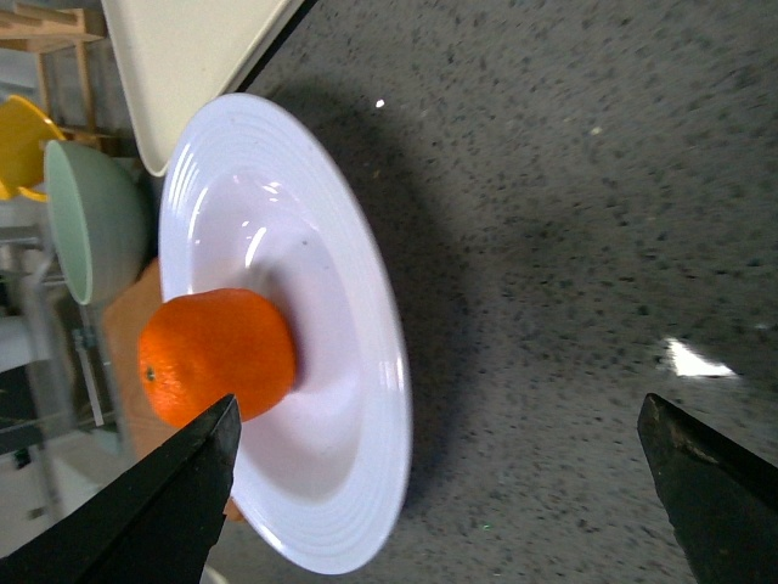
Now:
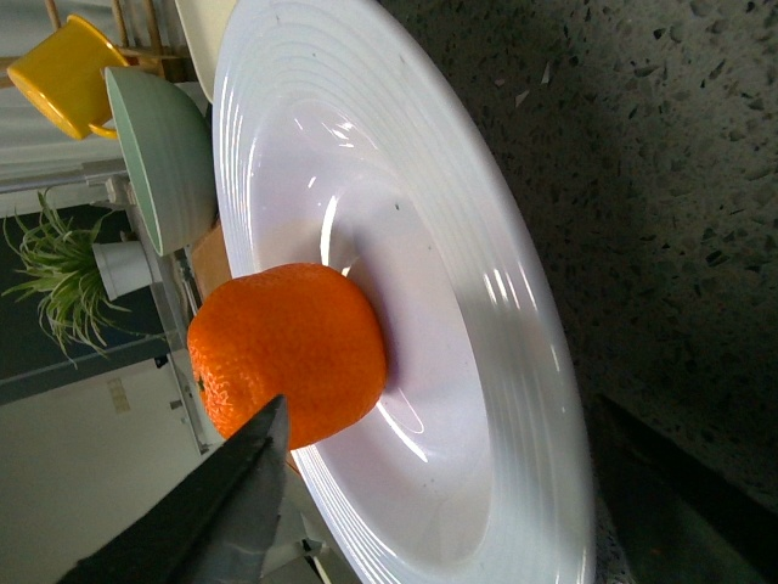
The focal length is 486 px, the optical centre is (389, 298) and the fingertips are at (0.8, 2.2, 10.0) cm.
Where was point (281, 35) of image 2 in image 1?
[232, 130]
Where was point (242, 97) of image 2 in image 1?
[196, 166]
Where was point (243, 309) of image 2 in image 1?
[191, 312]
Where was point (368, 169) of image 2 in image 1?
[286, 216]
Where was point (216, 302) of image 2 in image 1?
[168, 310]
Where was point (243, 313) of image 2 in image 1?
[191, 315]
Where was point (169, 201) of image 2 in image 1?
[103, 251]
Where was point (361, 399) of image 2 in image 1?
[276, 383]
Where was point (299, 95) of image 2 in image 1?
[241, 166]
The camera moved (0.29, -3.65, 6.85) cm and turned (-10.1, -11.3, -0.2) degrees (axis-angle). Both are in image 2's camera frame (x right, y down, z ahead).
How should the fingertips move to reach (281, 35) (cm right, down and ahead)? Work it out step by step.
In image 1: (232, 130)
Lens distortion: small
With the camera's turn undone = (232, 130) rotated by (10.1, 11.3, 0.2) degrees = (326, 36)
Shift in x = 326 - 281 = 45 px
Pixels from centre = 326 - 389 = -63 px
Depth = (focal length * move right - pixels from centre * move ahead) / shift = (486 * 0.29 - (-63) * 6.85) / 45 = (140.94 - (-431.55)) / 45 = 572.49 / 45 = 12.7 cm
Right of the camera = (x - centre x) * depth / focal length = (281 - 389) * 12.7 / 486 = -2.8 cm
Down from the camera = (y - centre y) * depth / focal length = (35 - 298) * 12.7 / 486 = -6.9 cm
Offset = (right, down, depth) - fingertips = (-2.8, -6.9, 12.7) - (0.8, 2.2, 10.0) = (-3.6, -9.1, 2.7) cm
Between the fingers? no
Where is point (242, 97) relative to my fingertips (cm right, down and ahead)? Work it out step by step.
In image 1: (196, 166)
Lens distortion: small
With the camera's turn undone = (196, 166) rotated by (10.1, 11.3, 0.2) degrees = (292, 78)
Shift in x = 292 - 242 = 50 px
Pixels from centre = 292 - 389 = -97 px
Depth = (focal length * move right - pixels from centre * move ahead) / shift = (486 * 0.29 - (-97) * 6.85) / 50 = (140.94 - (-664.45)) / 50 = 805.39 / 50 = 16.1 cm
Right of the camera = (x - centre x) * depth / focal length = (242 - 389) * 16.1 / 486 = -4.9 cm
Down from the camera = (y - centre y) * depth / focal length = (97 - 298) * 16.1 / 486 = -6.7 cm
Offset = (right, down, depth) - fingertips = (-4.9, -6.7, 16.1) - (0.8, 2.2, 10.0) = (-5.7, -8.9, 6.1) cm
Between the fingers? no
